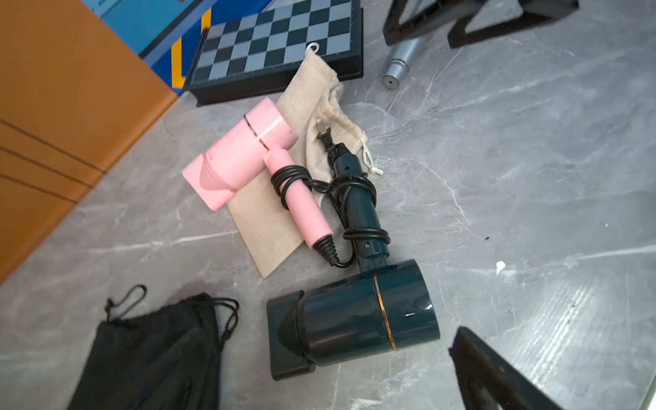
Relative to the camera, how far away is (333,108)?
313 millimetres

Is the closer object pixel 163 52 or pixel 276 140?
pixel 276 140

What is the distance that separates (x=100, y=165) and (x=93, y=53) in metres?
0.193

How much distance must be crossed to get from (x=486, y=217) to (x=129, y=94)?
616 mm

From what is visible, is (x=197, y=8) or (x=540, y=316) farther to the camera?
(x=197, y=8)

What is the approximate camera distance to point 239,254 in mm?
340

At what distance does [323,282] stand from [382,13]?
43.6cm

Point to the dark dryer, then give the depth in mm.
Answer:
[360,312], 215 mm

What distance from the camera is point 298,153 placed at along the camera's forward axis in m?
0.364

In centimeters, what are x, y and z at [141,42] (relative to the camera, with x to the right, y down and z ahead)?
(-33.2, -27.2, 44.9)

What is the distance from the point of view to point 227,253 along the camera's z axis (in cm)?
34.6

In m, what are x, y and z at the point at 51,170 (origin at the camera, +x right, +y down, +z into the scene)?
(-0.484, -0.057, 0.447)

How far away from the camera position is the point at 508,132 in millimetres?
300

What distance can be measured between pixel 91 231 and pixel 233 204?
0.276 metres

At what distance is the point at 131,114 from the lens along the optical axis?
1.615 ft

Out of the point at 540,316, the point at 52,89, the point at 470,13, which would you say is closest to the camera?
the point at 470,13

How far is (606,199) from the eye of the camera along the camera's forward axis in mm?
250

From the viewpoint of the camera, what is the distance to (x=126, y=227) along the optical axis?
0.413 metres
